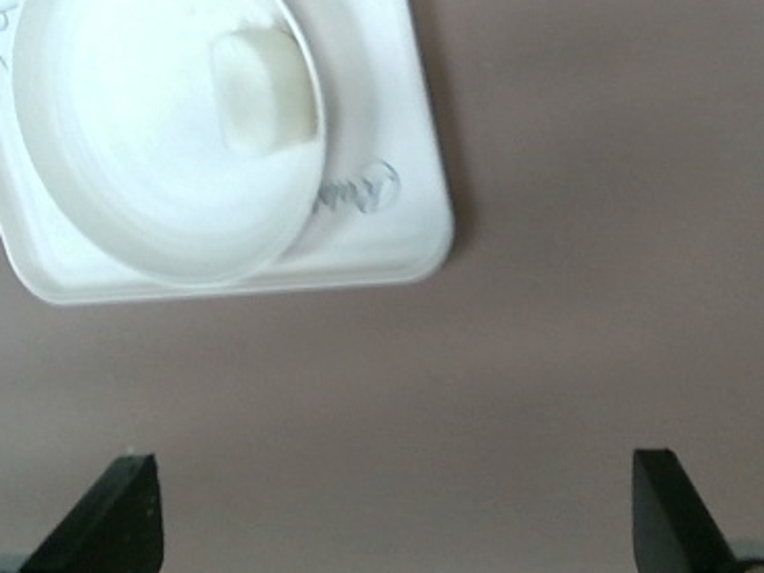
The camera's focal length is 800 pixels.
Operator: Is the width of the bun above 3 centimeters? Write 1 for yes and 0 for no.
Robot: 1
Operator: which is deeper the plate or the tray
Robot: plate
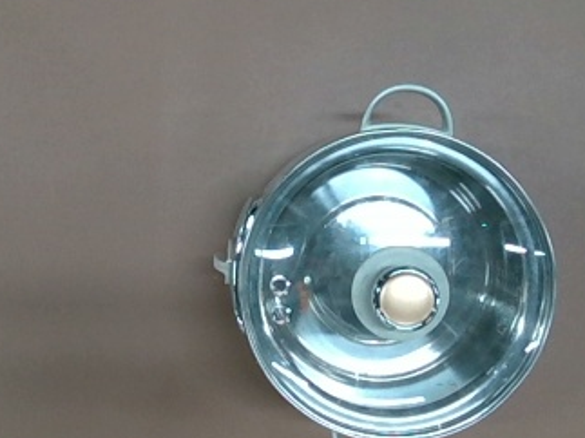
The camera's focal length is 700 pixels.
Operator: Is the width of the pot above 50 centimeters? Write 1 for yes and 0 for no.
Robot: 0
